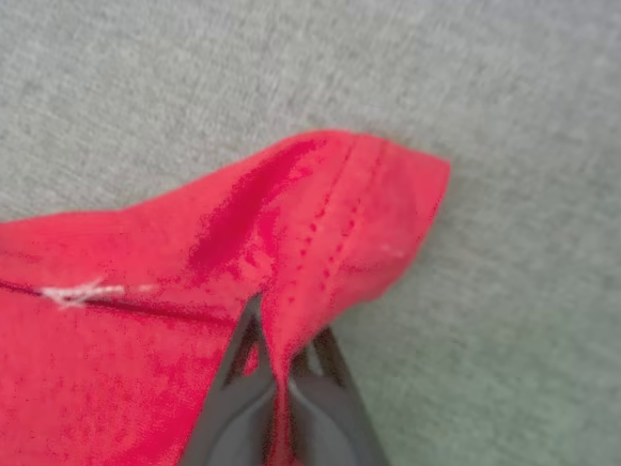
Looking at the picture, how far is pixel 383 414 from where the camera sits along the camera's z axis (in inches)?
4.04

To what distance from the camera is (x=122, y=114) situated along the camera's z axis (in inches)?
4.60

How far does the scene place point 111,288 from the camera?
10.9 cm

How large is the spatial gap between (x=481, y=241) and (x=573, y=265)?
0.018m

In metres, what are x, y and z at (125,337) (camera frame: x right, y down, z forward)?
(-0.040, 0.022, 0.108)

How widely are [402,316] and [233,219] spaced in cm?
3.9

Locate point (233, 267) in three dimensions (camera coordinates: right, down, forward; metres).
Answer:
(-0.016, 0.007, 0.107)

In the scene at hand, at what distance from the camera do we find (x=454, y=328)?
10.3cm

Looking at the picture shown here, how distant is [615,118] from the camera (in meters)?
0.106

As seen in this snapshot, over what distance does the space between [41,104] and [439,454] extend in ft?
0.382

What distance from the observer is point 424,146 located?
0.356 feet

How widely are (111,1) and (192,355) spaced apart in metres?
0.083

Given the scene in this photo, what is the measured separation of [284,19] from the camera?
0.116 meters

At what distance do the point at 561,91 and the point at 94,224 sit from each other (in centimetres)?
10.0

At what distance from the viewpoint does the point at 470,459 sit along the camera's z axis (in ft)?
0.328

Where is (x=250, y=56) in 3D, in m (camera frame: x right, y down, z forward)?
(-0.013, -0.038, 0.115)

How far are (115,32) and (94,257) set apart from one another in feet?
0.170

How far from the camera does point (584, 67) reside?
108 mm
